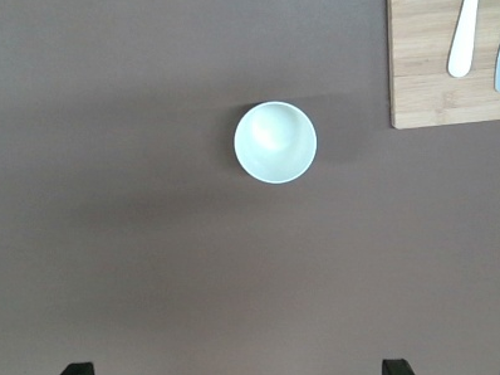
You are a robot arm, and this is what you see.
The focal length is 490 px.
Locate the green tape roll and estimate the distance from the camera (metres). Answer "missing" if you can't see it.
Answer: missing
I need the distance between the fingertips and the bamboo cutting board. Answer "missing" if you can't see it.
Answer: 0.411m away.
